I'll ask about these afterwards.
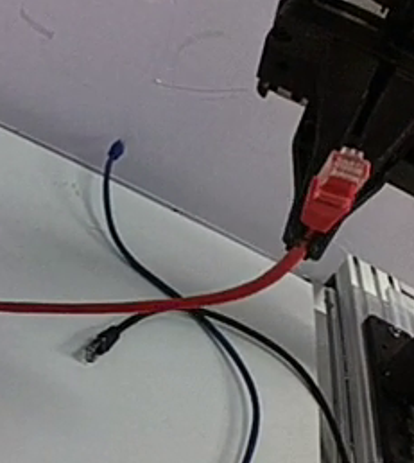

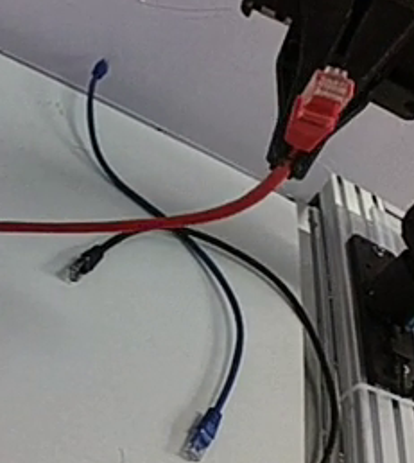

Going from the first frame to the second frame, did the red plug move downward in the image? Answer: no
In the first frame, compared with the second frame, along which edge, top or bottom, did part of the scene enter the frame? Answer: top
